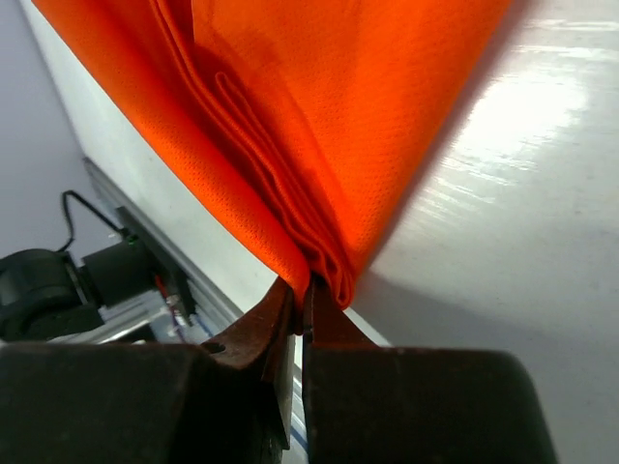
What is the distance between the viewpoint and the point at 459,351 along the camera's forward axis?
0.034 meters

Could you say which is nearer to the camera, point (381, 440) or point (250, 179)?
point (381, 440)

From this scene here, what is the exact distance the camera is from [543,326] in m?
0.085

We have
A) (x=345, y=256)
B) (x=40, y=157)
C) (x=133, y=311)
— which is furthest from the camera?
(x=133, y=311)

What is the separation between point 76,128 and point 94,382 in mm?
652

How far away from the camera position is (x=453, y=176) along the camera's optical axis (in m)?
0.088

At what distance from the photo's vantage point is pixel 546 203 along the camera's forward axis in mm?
74

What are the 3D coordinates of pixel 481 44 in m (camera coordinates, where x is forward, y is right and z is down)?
(0.070, 0.030, -0.034)

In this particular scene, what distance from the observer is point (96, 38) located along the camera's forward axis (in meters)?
0.129

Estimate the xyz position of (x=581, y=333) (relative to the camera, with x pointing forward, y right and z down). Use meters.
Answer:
(0.078, 0.055, 0.021)

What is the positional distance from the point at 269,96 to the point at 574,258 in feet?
0.311

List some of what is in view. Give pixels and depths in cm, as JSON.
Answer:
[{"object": "bunched cloth", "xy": [318, 126], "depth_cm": 11.1}]

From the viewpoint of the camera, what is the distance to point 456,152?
0.085 meters

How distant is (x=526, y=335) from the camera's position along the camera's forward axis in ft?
0.293

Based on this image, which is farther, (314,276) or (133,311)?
(133,311)

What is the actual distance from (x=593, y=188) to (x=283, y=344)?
0.065 m

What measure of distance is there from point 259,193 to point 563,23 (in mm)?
99

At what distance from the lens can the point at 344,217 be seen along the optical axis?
11.8 cm
